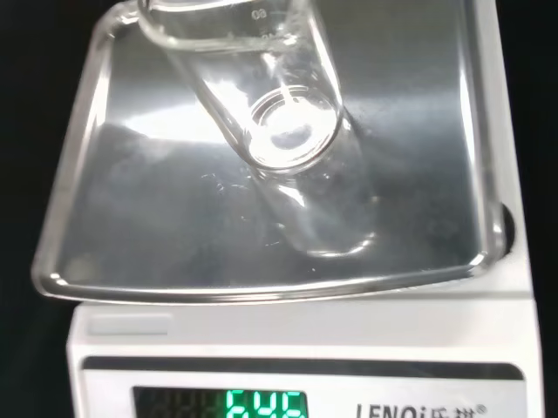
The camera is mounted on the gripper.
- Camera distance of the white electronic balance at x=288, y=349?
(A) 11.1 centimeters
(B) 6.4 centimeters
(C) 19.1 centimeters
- C
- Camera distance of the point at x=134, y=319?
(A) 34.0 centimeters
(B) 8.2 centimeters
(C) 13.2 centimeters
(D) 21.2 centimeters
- D
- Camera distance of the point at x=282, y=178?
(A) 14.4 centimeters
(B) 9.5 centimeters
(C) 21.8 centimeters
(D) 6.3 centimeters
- C
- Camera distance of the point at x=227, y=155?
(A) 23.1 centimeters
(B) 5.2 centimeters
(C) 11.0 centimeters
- A
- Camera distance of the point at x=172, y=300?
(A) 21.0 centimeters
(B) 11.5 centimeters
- A
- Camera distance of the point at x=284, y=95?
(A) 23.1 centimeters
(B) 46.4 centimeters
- A
